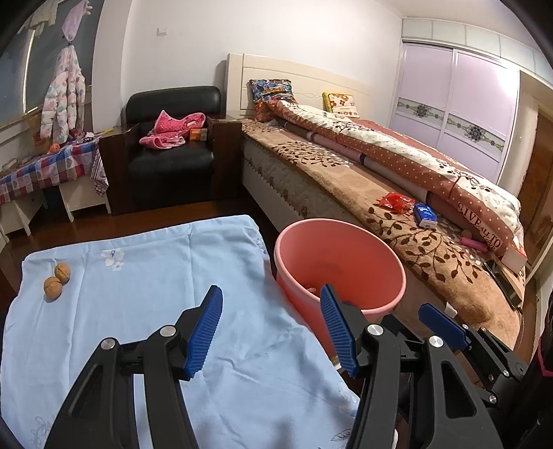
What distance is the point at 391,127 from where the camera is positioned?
265.5cm

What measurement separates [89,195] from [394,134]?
8.325ft

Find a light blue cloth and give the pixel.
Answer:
(134, 295)

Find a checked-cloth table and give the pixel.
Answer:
(46, 168)

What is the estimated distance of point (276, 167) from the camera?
1.008 metres

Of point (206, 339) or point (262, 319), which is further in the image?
point (262, 319)

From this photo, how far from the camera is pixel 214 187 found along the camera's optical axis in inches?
54.85

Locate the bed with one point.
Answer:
(345, 164)

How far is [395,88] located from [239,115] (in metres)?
2.353

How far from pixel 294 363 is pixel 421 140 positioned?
121.40 inches

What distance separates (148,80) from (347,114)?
1.921 metres

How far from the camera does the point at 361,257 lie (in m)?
0.420

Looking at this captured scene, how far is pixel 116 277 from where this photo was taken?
272mm

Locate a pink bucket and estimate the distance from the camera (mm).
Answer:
[331,249], 448 mm

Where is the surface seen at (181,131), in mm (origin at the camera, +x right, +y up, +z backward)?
(-683, 686, -1368)

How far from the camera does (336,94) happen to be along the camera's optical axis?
1909 mm

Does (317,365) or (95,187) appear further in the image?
(95,187)

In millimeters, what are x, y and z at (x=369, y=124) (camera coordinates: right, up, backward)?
(939, 1019, -1887)

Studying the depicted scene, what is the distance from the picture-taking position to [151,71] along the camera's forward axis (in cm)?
127.1

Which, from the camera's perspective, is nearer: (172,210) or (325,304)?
(325,304)

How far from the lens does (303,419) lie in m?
0.155

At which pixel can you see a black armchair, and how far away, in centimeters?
[173, 150], 123.2 centimeters
